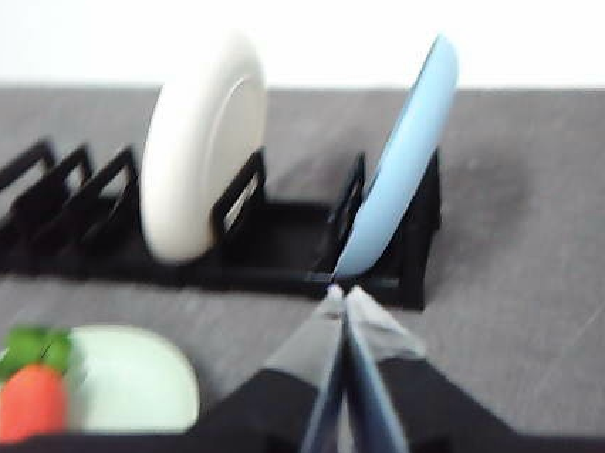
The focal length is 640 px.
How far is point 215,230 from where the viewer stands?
511 mm

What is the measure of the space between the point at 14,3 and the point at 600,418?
3.030ft

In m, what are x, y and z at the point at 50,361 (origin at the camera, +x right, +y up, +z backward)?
(-0.171, -0.091, -0.459)

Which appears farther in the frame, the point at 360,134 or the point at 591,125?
the point at 360,134

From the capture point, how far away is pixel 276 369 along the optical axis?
0.322 ft

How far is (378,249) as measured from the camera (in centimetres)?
44.6

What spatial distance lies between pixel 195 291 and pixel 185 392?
0.13 meters

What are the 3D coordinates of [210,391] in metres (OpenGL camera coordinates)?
(-0.062, -0.112, -0.452)

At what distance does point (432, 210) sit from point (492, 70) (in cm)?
34.6

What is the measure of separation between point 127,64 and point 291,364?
3.016 feet

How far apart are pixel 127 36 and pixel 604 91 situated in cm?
64.3

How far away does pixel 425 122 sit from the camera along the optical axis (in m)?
0.39

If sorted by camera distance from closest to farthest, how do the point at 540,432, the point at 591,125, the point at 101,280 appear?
1. the point at 540,432
2. the point at 101,280
3. the point at 591,125

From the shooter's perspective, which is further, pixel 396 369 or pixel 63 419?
pixel 63 419

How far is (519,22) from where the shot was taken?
28.66 inches

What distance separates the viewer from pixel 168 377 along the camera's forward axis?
447 mm

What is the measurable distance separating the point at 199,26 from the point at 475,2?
0.37 m

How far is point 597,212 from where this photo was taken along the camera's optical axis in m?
0.54

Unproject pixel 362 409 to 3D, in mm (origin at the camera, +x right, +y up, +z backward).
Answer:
(10, -30, -105)

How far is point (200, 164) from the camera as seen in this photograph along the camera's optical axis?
453 millimetres

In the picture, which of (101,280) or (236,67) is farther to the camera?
(101,280)

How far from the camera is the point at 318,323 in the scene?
11.5cm

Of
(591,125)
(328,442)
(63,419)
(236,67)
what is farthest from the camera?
(591,125)
